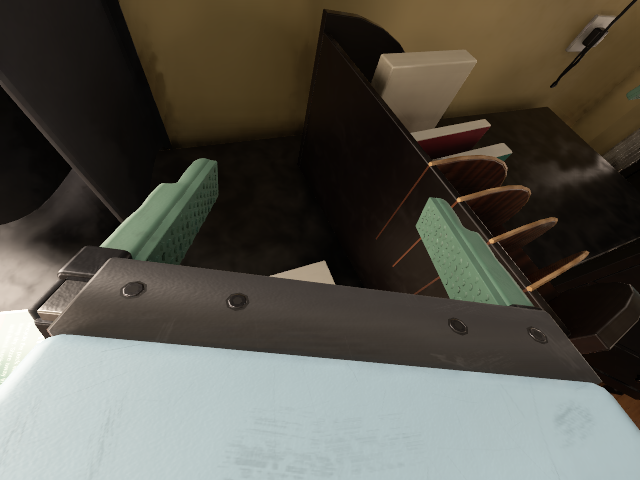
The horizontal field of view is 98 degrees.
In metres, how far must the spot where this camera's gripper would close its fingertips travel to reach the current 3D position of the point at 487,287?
0.087

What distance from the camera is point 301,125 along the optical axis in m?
0.643

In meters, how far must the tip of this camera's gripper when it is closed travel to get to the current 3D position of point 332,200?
0.334

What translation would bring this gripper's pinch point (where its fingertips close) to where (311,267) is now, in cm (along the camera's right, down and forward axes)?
(-1.6, 6.8, 29.7)

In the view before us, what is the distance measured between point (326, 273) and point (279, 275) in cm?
7.4

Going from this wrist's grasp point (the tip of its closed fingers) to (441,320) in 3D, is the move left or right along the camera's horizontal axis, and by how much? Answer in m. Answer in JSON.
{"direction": "right", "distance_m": 0.026}

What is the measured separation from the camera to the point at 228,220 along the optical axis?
0.484m

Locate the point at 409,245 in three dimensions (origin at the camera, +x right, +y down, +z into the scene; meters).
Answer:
(0.106, 0.007, 0.333)

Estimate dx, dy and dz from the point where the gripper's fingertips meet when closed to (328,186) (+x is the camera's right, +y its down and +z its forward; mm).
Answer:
(12, -68, 329)

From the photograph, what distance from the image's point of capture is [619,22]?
747 mm

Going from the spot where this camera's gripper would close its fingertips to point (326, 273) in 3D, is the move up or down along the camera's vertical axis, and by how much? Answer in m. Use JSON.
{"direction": "down", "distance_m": 0.077}

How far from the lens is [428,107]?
0.429m

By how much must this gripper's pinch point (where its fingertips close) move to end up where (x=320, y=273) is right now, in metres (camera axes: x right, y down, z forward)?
(-0.002, 0.077, 0.295)

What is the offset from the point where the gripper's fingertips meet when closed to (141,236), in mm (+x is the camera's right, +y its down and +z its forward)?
(-57, 23, -65)

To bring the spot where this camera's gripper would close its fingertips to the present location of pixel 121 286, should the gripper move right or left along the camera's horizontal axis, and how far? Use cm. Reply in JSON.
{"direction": "left", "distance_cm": 4.3}

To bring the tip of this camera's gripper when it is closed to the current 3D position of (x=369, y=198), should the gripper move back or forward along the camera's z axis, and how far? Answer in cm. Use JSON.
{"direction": "forward", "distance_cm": 22.8}

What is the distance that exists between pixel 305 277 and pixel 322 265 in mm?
36

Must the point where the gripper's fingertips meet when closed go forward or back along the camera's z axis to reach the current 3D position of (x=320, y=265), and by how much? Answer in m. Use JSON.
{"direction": "forward", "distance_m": 0.302}

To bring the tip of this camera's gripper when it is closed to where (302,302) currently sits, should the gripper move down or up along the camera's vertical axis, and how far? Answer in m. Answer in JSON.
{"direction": "down", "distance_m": 0.038}

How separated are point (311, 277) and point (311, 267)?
1.7cm
